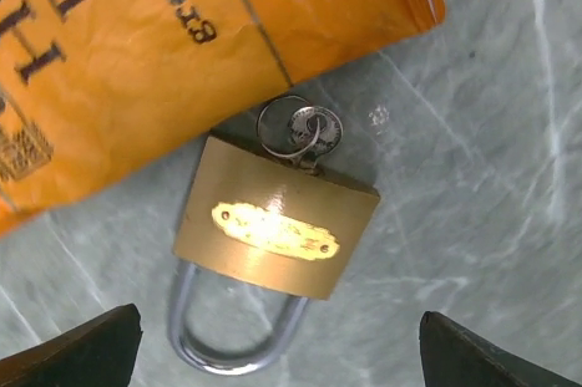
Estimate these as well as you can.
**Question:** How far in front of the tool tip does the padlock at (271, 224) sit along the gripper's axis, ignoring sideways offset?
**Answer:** 4.5 cm more.

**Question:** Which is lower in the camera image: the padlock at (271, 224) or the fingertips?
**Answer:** The fingertips are lower in the camera image.

